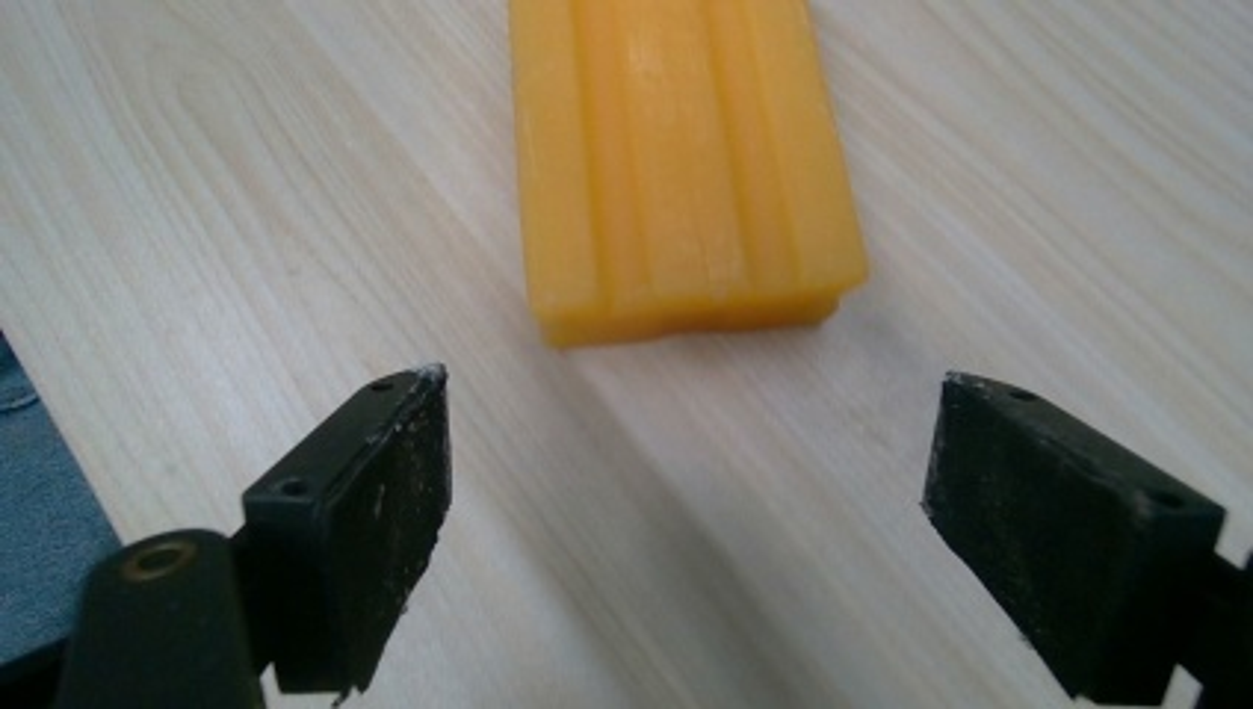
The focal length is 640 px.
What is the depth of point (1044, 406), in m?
0.080
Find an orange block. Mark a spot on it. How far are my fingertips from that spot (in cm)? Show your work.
Where the fingertips would meet: at (676, 391), depth ≈ 11.2 cm
Orange block: at (684, 163), depth ≈ 14.3 cm
Ahead = object depth − fingertip depth = 14.3 − 11.2 = 3.1 cm
Right of the fingertips ≈ 0.4 cm
Down from the fingertips ≈ -4.9 cm
Straight-line distance = √(ahead² + right² + down²) = √(3.1² + 0.4² + (-4.9)²) = 5.8 cm
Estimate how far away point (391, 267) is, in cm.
16.6
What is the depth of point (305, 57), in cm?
18.2
